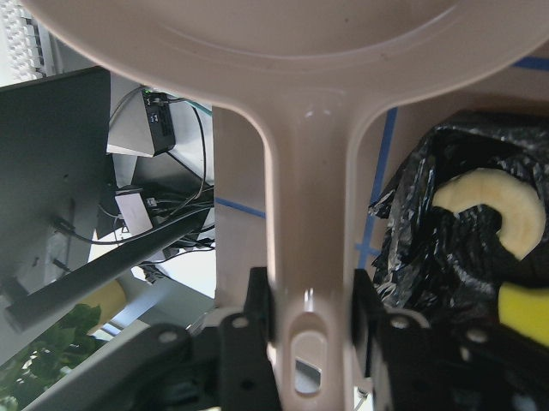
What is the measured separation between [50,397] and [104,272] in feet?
2.220

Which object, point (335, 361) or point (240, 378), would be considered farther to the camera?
point (335, 361)

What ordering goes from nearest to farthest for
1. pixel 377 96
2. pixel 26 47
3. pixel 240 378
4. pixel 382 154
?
pixel 240 378 < pixel 377 96 < pixel 382 154 < pixel 26 47

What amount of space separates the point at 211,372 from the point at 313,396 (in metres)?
0.053

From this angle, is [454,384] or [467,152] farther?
[467,152]

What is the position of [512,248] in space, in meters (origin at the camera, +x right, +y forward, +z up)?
(0.219, 0.371, -0.042)

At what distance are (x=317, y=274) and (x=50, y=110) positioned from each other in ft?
1.633

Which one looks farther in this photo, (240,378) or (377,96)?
(377,96)

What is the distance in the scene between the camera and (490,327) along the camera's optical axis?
0.104 m

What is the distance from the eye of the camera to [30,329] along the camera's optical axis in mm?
608

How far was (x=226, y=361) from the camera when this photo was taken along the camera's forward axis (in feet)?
0.295

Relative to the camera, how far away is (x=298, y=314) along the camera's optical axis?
0.136 metres

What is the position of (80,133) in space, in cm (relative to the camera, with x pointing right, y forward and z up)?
(-29.4, 58.9, 10.6)

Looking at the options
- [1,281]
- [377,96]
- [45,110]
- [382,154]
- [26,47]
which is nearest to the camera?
[377,96]

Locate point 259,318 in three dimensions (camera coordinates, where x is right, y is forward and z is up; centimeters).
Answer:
(-0.6, 11.6, -3.3)

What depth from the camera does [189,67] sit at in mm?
140

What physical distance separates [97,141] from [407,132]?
487 millimetres

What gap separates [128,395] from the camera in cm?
8.6

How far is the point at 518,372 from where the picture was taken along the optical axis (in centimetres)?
9.0

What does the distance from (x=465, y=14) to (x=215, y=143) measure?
415 mm

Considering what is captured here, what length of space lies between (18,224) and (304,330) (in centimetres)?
56.4

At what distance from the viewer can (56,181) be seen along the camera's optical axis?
23.25 inches

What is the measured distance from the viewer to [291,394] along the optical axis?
140 millimetres
